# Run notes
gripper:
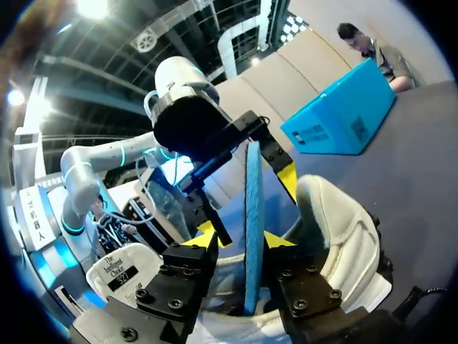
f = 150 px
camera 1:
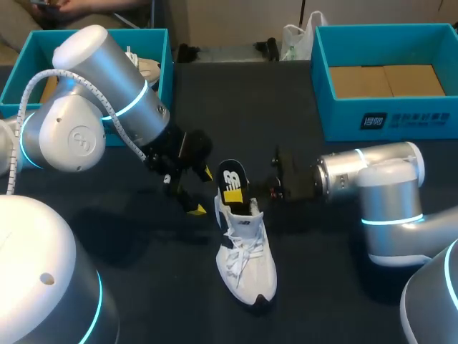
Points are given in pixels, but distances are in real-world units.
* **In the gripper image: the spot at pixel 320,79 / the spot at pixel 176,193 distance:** 3.04 meters
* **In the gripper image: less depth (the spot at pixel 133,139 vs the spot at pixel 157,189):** the spot at pixel 133,139
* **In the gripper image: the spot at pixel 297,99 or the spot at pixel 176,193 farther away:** the spot at pixel 176,193
